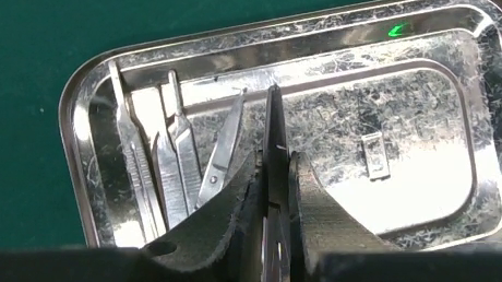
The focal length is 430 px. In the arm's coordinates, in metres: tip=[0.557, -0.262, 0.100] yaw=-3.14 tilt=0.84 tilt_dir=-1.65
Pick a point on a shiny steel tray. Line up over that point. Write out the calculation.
Shiny steel tray: at (411, 109)
Where the gripper would land: (280, 156)
Offset right in the picture ≈ 0.076 m
Offset up in the picture ≈ 0.012 m
Picture right, in the arm's axes = (cos(yaw), sin(yaw)) = (cos(-3.14), sin(-3.14)) = (-1.000, -0.002)
Picture up, in the arm's axes = (-sin(yaw), cos(yaw)) = (0.002, -1.000)
Move = offset right × picture right + offset up × picture up = 0.076 × (-1.000, -0.002) + 0.012 × (0.002, -1.000) = (-0.076, -0.012) m
New position = tip + move = (0.557, -0.262) + (-0.076, -0.012) = (0.481, -0.274) m
Distance to move = √((-0.076)² + (-0.012)²) = 0.077 m
Lined up to begin with (within 0.02 m)? 0.077 ≥ 0.02, so no
